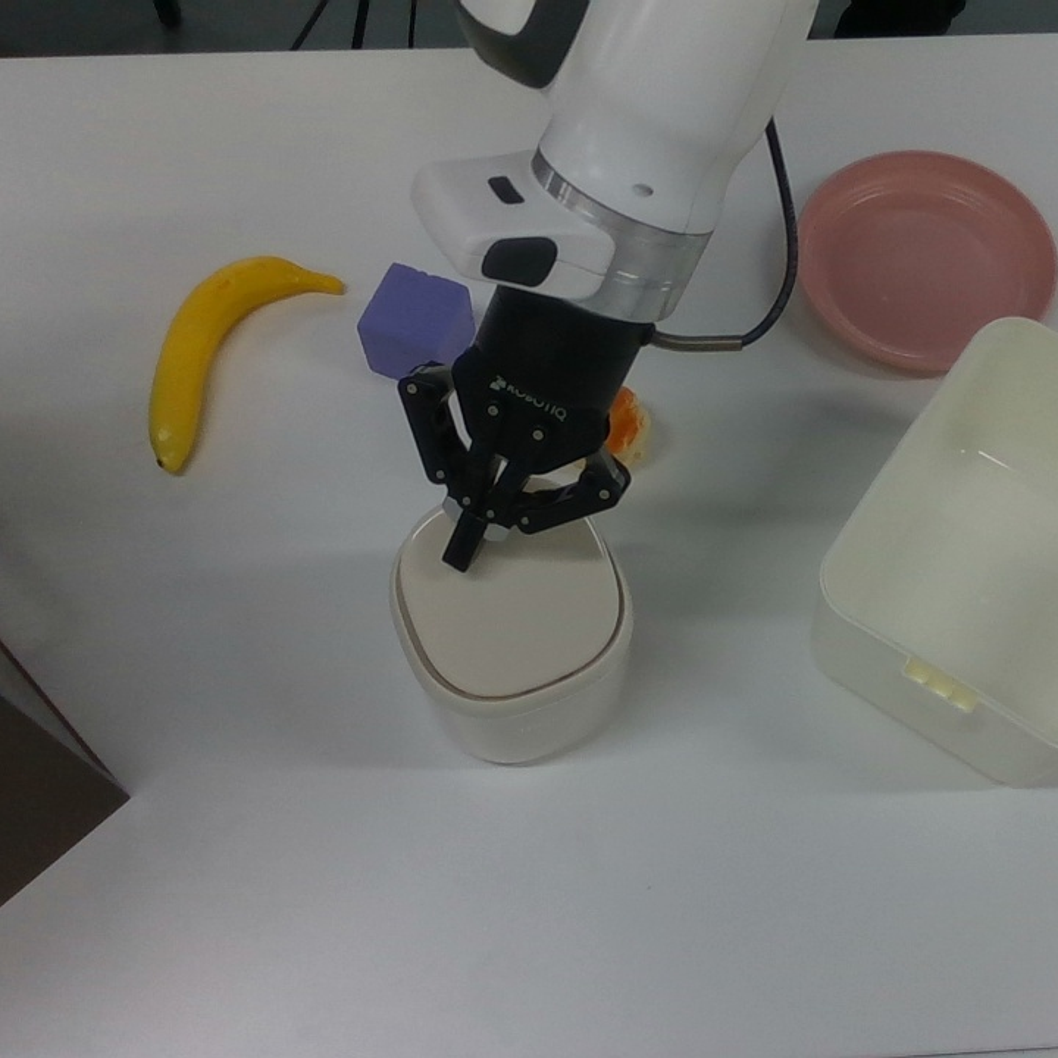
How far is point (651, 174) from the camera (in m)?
0.551
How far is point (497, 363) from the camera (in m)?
0.615
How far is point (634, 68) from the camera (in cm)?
52.9
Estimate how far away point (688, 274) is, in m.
0.598
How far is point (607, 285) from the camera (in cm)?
57.6
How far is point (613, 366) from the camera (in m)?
0.615
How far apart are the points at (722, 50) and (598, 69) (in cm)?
5.4
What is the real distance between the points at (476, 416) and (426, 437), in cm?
3.6
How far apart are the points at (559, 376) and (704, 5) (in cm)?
17.7
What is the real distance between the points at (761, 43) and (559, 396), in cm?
18.2
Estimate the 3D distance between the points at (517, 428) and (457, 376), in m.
0.039
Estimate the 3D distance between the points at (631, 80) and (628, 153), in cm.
3.0
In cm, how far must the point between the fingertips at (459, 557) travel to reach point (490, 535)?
3.0
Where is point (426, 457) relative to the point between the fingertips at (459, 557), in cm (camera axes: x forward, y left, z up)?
-3.8, 1.1, 5.2
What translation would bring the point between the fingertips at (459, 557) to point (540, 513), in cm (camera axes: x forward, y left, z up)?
-4.0, -4.7, 2.3
